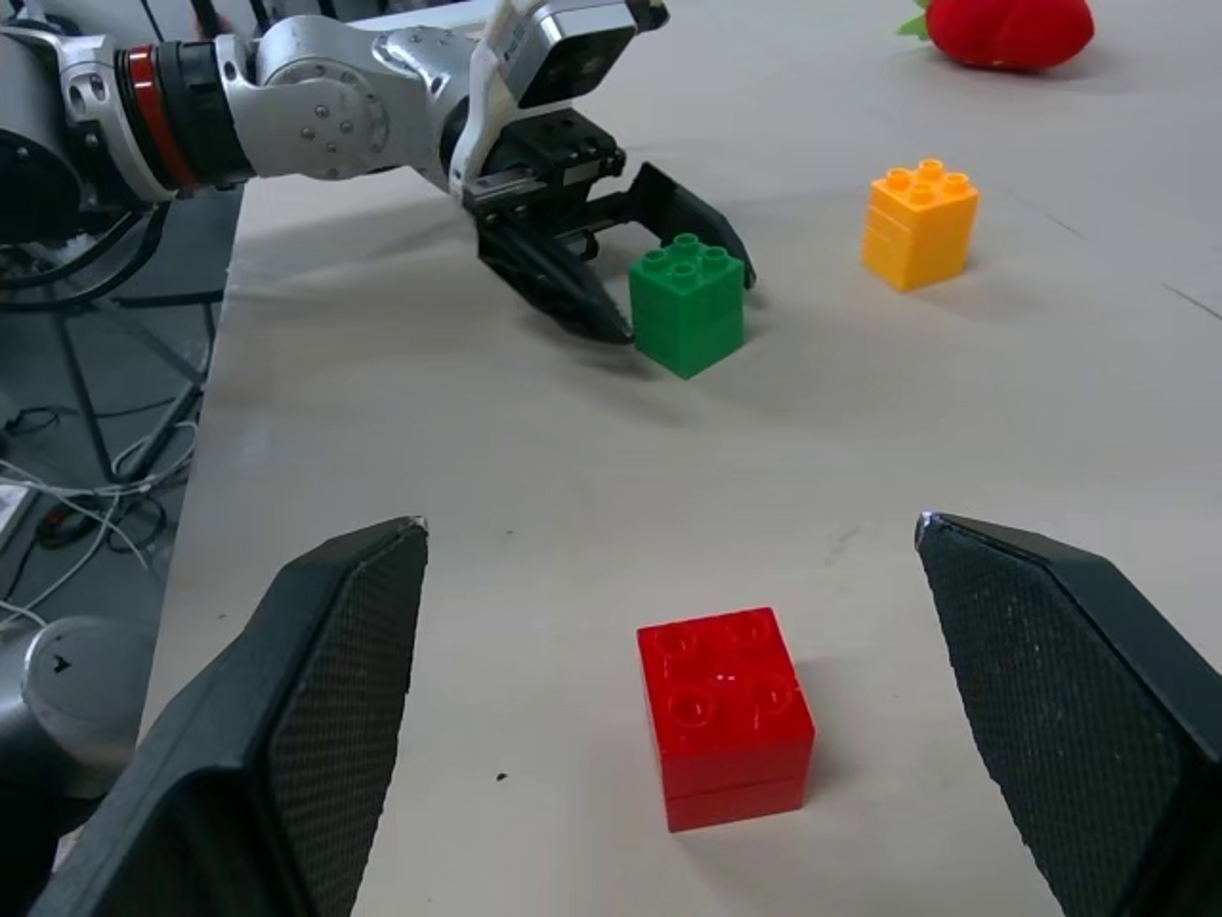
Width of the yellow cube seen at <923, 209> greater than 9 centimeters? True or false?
false

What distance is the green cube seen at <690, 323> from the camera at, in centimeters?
around 26.7 centimeters

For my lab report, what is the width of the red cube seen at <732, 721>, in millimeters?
around 30 millimeters

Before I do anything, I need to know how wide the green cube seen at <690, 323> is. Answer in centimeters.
around 4.1 centimeters

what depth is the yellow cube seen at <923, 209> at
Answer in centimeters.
around 28.6 centimeters

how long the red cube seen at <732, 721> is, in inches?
around 1.7 inches

